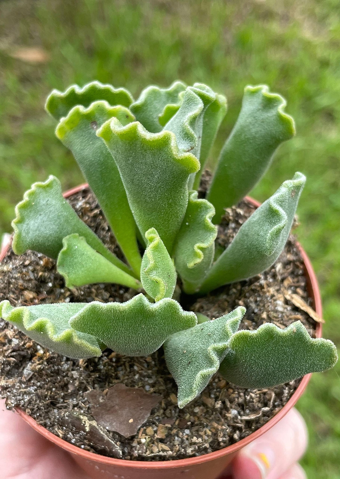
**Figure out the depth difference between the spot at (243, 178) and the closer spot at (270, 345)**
I'd say 3.9 cm.

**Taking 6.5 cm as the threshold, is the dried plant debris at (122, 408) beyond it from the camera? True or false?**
True.

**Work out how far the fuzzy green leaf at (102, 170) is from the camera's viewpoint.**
The camera is 16.2 cm from the fuzzy green leaf at (102, 170).

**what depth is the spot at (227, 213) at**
The spot at (227, 213) sits about 18.2 cm away.

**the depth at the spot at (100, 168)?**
That's 16.2 cm.

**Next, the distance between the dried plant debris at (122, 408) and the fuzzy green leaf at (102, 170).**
Just about 5.5 cm.

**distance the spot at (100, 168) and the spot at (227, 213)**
3.9 cm

